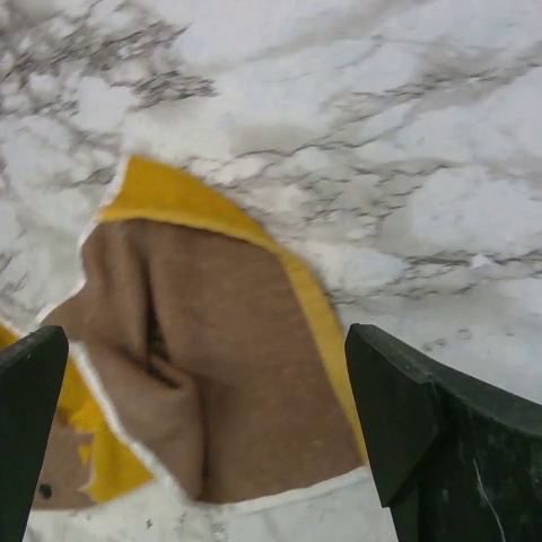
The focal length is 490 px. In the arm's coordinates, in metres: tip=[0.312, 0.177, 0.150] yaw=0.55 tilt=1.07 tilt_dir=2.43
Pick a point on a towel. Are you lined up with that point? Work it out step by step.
Towel: pixel (207, 405)
Where the gripper would land if it went straight down: (335, 331)
Gap right in the picture ~ -0.077 m
Gap up in the picture ~ -0.045 m
Picture right, in the arm's axes = (cos(yaw), sin(yaw)) = (cos(0.55), sin(0.55)) = (0.853, 0.523)
Picture up, in the arm's axes = (-sin(yaw), cos(yaw)) = (-0.523, 0.853)
Move = gap right * picture right + gap up * picture up = -0.077 * (0.853, 0.523) + (-0.045) * (-0.523, 0.853) = (-0.042, -0.079) m
New position = tip + move = (0.312, 0.177) + (-0.042, -0.079) = (0.270, 0.098) m
Length of the move = sqrt((-0.042)**2 + (-0.079)**2) = 0.089 m
Lined up (within 0.02 m)? 0.089 >= 0.02, so no
